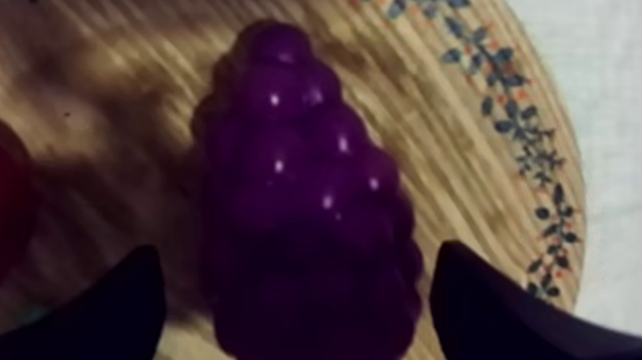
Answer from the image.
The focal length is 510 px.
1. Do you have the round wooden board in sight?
yes
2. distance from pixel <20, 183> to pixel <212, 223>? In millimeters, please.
59
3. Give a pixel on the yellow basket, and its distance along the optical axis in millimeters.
not in this picture
